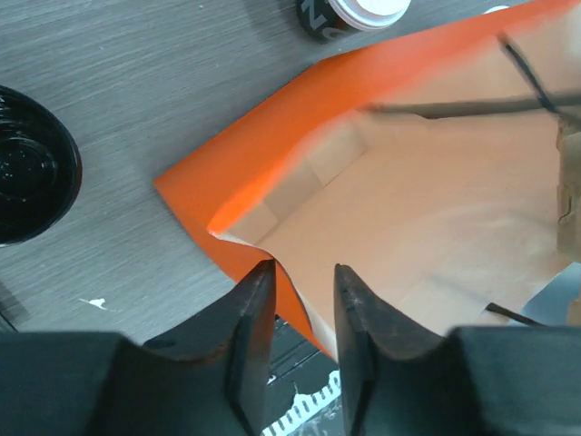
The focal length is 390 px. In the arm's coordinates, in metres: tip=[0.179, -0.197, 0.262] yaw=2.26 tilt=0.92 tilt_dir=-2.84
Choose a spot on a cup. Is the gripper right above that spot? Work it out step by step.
Cup: pixel (3, 167)
Going straight down, the gripper lands at: (190, 228)
Offset right in the picture ≈ -0.138 m
Offset up in the picture ≈ 0.051 m
Picture right, in the arm's axes = (cos(yaw), sin(yaw)) = (cos(2.26), sin(2.26)) = (-0.636, 0.772)
Picture up, in the arm's axes = (-sin(yaw), cos(yaw)) = (-0.772, -0.636)
Move = offset right × picture right + offset up × picture up = -0.138 × (-0.636, 0.772) + 0.051 × (-0.772, -0.636) = (0.048, -0.139) m
Goal = tip + move = (0.179, -0.197) + (0.048, -0.139) = (0.227, -0.336) m
Distance to move = √(0.048² + (-0.139)²) = 0.147 m
Lined up (within 0.02 m)? 0.147 ≥ 0.02, so no
